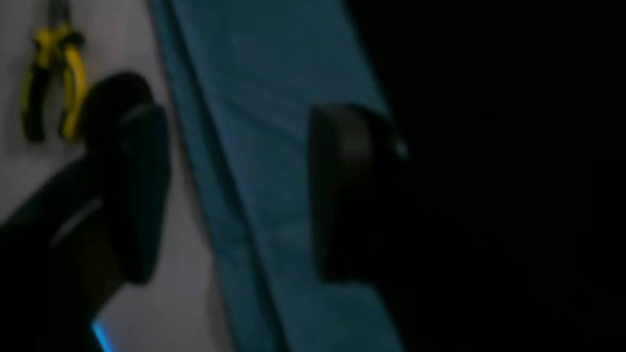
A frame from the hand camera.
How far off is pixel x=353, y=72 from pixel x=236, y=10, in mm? 110 mm
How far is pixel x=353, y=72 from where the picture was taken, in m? 0.330 m
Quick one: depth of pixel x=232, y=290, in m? 0.306 m
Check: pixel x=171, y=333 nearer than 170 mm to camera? nope
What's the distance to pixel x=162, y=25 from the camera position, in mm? 339 mm
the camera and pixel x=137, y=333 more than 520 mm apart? nope
